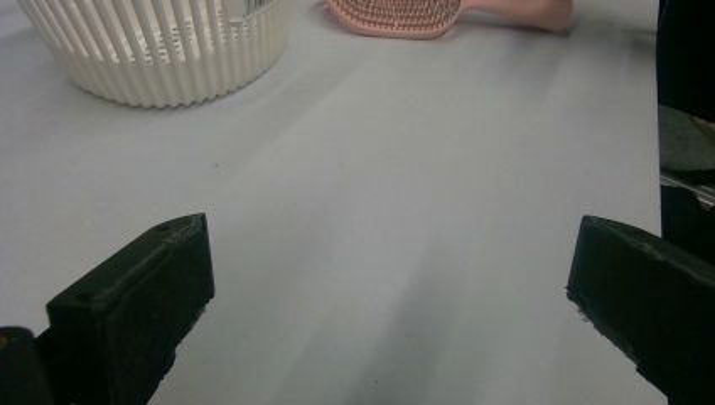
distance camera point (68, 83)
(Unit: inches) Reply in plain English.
The camera sees point (68, 83) at a depth of 8.6 in.
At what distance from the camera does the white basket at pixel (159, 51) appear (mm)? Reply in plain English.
In camera coordinates, the white basket at pixel (159, 51) has a depth of 183 mm.
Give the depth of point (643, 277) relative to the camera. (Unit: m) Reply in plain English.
Point (643, 277) sits 0.069 m from the camera.
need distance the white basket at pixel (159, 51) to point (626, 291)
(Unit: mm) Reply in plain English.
The 3D distance between the white basket at pixel (159, 51) and point (626, 291) comes to 211 mm.
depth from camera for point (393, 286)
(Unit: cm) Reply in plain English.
The estimated depth of point (393, 286) from the camera is 16.3 cm.
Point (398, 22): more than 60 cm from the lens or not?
No
